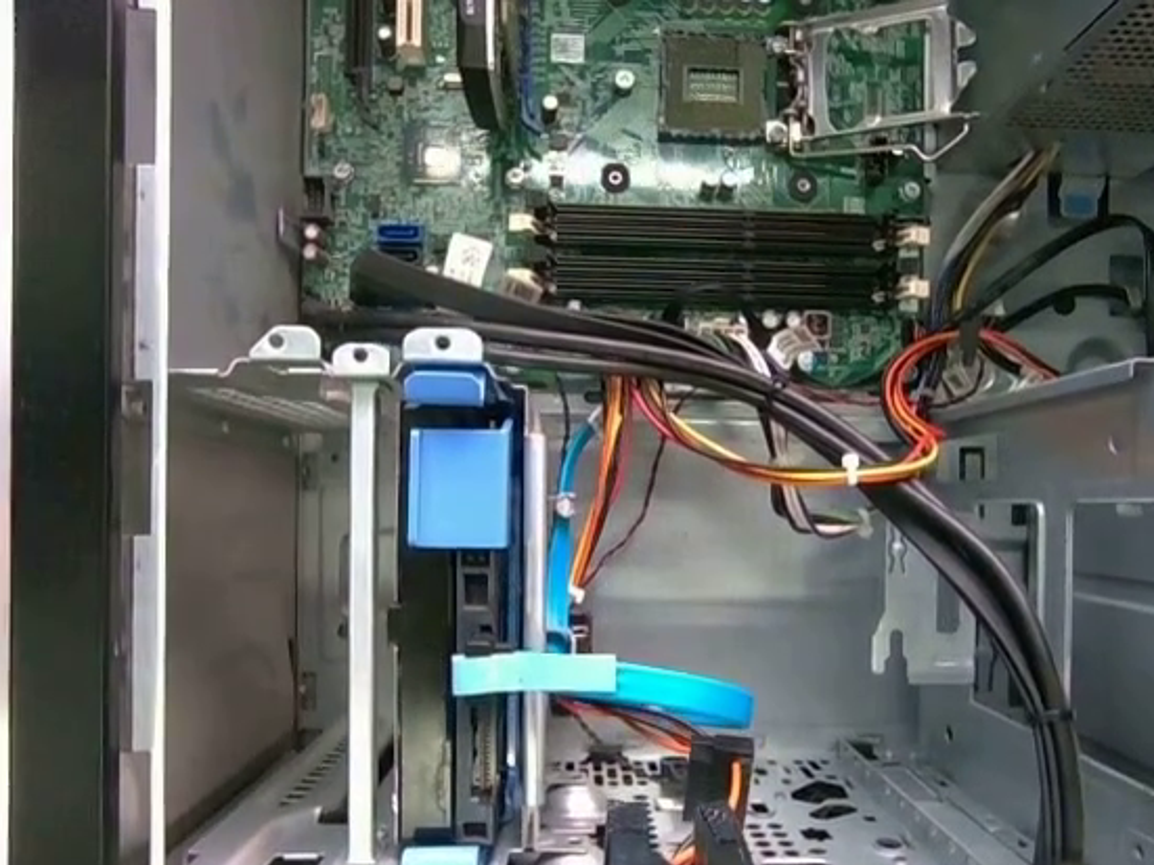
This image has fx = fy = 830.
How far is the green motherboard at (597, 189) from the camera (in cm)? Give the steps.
True size ~ 24.3 cm
Opposite edges: (305, 186), (927, 194)
Size in pixels = sqrt((927 - 305)**2 + (194 - 186)**2) = 622 px
Depth = focal length * true size / size in pixels = 830 * 24.3 / 622 = 32.4 cm
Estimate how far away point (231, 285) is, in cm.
25.6
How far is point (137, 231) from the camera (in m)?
0.168
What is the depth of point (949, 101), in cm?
30.7
